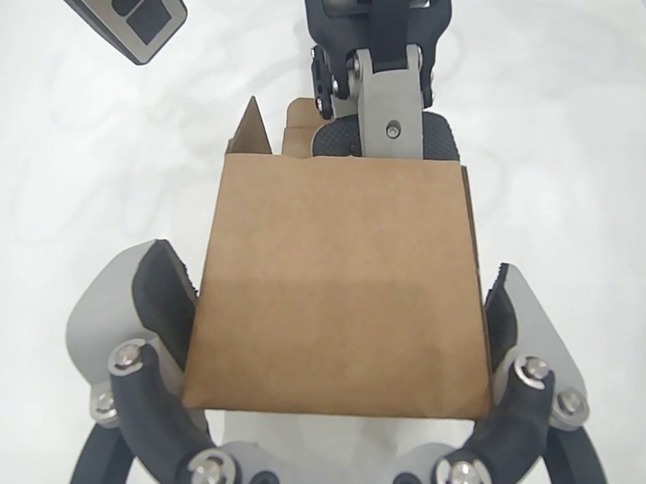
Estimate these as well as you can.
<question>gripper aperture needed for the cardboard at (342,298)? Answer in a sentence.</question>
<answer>Edge to edge, the cardboard at (342,298) spans 81 mm.</answer>
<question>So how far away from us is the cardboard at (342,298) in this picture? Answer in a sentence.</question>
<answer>In camera coordinates, the cardboard at (342,298) has a depth of 95 mm.</answer>
